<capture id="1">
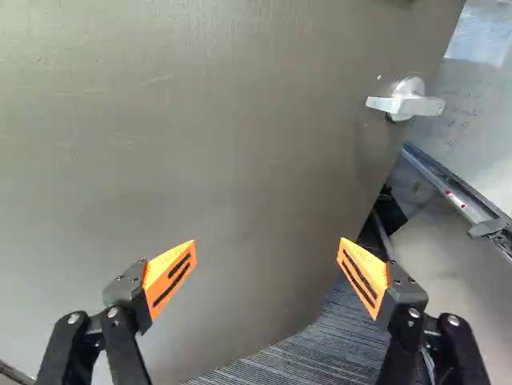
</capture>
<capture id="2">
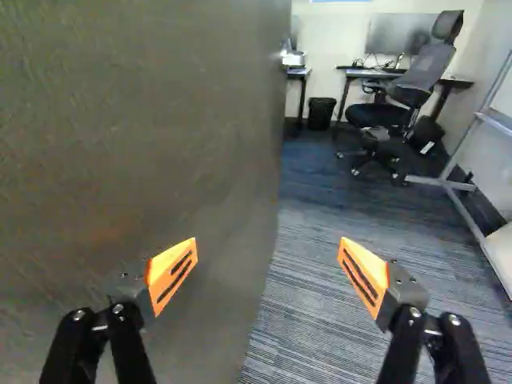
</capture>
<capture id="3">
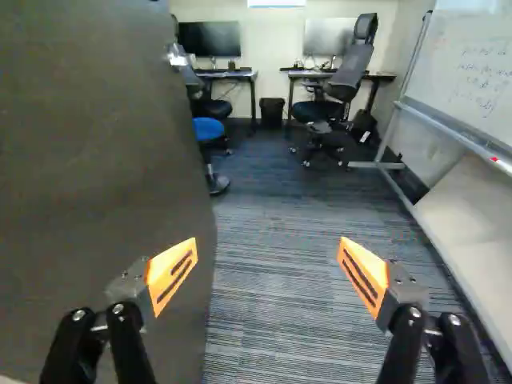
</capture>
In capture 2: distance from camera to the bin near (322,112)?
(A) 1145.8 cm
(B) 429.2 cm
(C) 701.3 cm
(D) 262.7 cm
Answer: (D) 262.7 cm
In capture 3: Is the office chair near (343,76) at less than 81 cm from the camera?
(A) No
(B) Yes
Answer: (A) No
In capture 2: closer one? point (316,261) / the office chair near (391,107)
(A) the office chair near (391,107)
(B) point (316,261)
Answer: (B) point (316,261)
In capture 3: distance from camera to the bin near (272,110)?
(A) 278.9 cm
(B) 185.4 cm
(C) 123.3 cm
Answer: (A) 278.9 cm
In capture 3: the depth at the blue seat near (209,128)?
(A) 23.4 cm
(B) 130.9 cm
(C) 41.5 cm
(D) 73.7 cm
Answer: (B) 130.9 cm
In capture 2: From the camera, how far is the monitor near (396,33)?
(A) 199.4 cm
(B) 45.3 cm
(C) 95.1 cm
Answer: (A) 199.4 cm
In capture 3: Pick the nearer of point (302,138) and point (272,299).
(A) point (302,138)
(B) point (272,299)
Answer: (B) point (272,299)
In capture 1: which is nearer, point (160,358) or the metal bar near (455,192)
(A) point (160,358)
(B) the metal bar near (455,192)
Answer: (A) point (160,358)
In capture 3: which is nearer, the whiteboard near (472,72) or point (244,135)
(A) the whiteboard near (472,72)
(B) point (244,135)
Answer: (A) the whiteboard near (472,72)
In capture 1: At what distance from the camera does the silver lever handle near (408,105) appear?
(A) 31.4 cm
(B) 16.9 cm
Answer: (A) 31.4 cm
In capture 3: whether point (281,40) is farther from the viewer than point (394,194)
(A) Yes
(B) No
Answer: (A) Yes
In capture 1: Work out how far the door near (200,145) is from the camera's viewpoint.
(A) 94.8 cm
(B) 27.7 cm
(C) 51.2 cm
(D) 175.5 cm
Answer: (B) 27.7 cm
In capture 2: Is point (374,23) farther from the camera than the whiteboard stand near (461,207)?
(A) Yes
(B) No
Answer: (A) Yes
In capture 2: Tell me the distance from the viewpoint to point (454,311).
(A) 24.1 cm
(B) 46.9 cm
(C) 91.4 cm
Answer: (C) 91.4 cm
